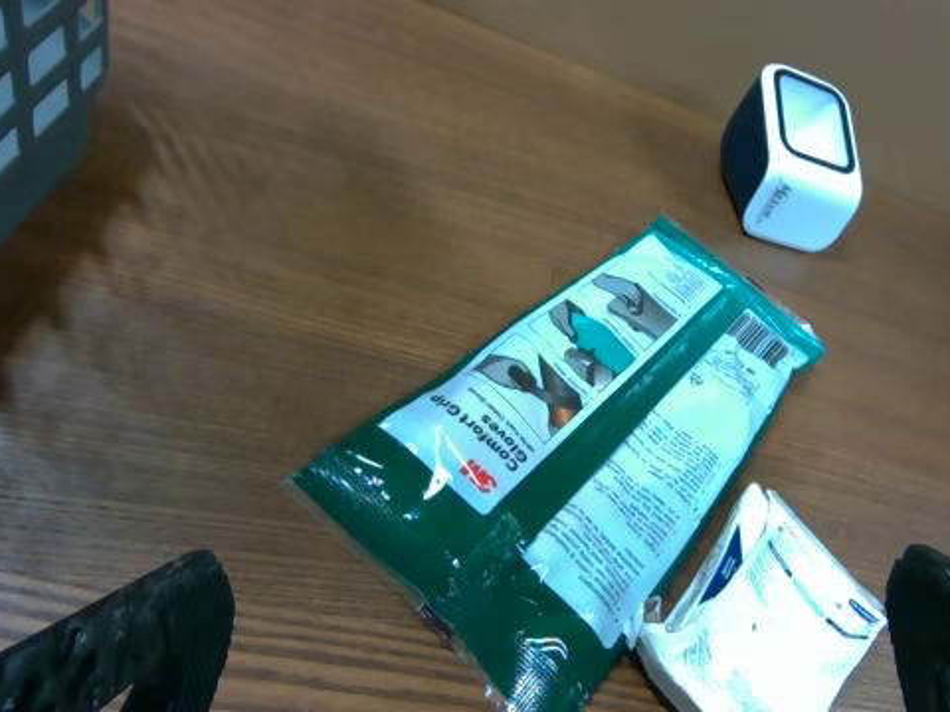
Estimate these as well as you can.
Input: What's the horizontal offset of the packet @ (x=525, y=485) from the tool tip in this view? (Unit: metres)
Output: Left: 0.015 m.
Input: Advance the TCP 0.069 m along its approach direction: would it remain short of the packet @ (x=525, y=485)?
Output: Yep.
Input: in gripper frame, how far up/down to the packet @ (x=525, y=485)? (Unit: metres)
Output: Down: 0.094 m.
